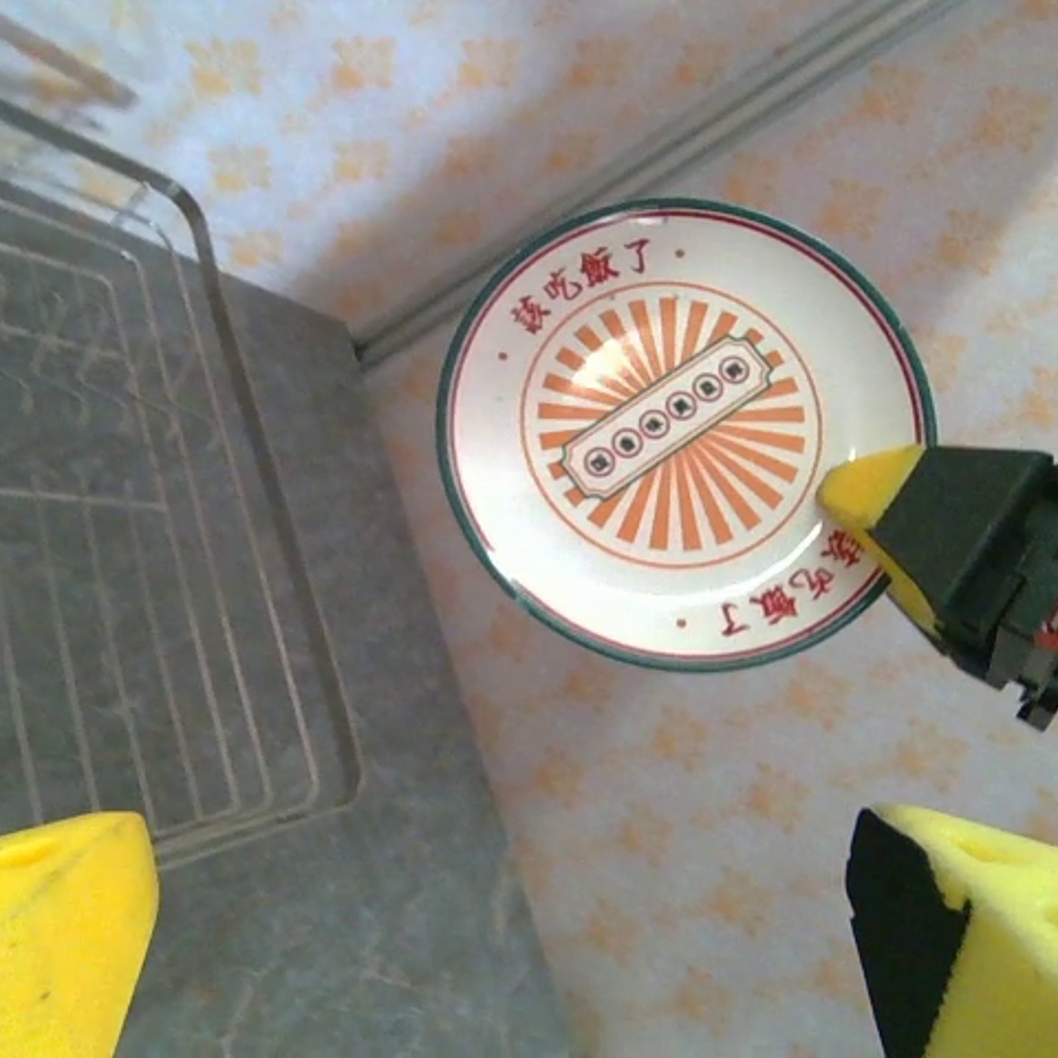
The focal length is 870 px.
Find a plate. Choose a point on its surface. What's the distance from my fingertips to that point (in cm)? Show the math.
Where the fingertips would meet: at (498, 851), depth ≈ 9.4 cm
Plate: at (686, 430), depth ≈ 32.4 cm
Ahead = object depth − fingertip depth = 32.4 − 9.4 = 23.0 cm
Right of the fingertips ≈ 7.3 cm
Down from the fingertips ≈ -7.2 cm
Total distance = √(ahead² + right² + down²) = √(23.0² + 7.3² + (-7.2)²) = 25.2 cm
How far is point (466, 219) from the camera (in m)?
0.800
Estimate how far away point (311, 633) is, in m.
0.654
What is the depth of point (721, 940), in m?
0.728
